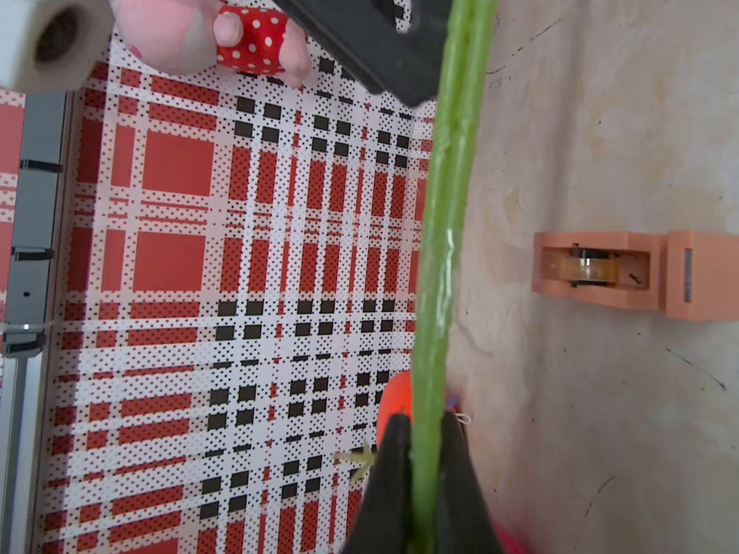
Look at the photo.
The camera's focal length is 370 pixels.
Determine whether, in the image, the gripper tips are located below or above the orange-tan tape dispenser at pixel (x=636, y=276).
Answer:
below
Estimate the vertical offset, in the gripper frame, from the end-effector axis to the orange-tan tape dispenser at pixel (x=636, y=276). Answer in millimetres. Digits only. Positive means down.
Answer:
47
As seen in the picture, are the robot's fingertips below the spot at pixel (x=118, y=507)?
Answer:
no
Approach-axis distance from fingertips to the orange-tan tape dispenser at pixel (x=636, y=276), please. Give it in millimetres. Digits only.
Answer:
135
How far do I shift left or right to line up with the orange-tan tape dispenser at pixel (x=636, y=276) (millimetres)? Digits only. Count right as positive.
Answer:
141
